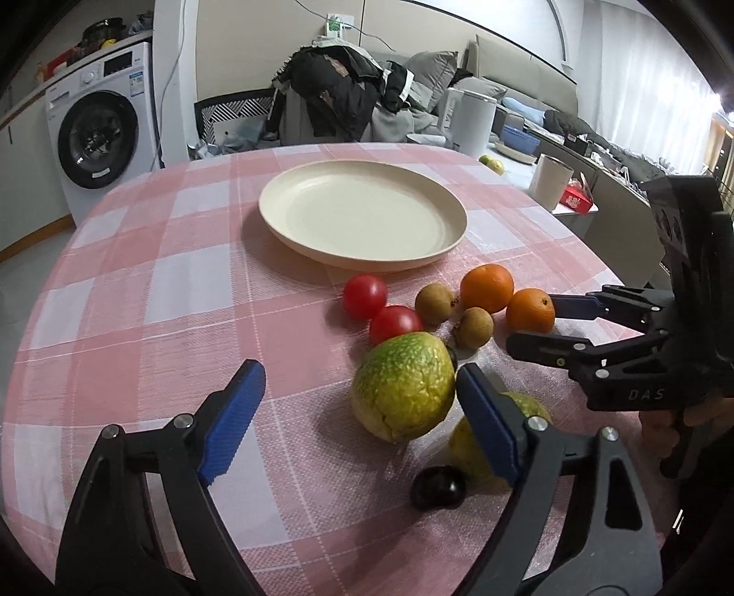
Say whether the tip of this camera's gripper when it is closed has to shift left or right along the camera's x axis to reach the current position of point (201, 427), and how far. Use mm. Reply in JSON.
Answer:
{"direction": "left", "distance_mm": 46}

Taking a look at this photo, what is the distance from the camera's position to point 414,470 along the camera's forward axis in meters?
0.140

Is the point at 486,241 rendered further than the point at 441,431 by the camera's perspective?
Yes

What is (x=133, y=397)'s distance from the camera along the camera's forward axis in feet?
0.472

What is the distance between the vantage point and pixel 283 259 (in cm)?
26.4

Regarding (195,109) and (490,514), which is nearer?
(490,514)

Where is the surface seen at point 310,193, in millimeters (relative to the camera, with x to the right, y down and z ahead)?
(-63, -123, 349)

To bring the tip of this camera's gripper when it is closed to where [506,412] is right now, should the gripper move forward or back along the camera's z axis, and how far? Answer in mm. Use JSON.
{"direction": "back", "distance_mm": 55}

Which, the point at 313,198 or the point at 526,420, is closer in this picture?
the point at 526,420

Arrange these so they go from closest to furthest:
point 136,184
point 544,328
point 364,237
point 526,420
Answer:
point 526,420
point 544,328
point 364,237
point 136,184

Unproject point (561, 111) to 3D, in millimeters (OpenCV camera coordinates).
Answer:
(2529, -2214, 2316)

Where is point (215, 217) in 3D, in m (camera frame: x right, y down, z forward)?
(-0.178, -0.088, 0.312)

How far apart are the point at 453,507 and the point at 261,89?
2.239 m

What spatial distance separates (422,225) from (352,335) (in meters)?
0.174

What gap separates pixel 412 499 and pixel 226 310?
192 millimetres

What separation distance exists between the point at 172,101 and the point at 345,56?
93.2 centimetres

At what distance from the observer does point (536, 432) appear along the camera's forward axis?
6.3cm

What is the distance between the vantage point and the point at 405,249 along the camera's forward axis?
28.5 cm

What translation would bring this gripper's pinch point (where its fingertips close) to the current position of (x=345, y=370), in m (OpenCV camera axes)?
(-0.009, 0.022, 0.058)

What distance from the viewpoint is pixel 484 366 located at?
195 millimetres

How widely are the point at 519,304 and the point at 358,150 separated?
0.454 metres

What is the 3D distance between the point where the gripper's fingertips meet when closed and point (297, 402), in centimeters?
6.6

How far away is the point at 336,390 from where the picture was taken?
0.579 feet

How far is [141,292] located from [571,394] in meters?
0.402

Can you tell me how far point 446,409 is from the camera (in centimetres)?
12.1

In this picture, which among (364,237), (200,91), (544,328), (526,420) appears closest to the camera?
(526,420)

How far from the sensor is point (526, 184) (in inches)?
33.81
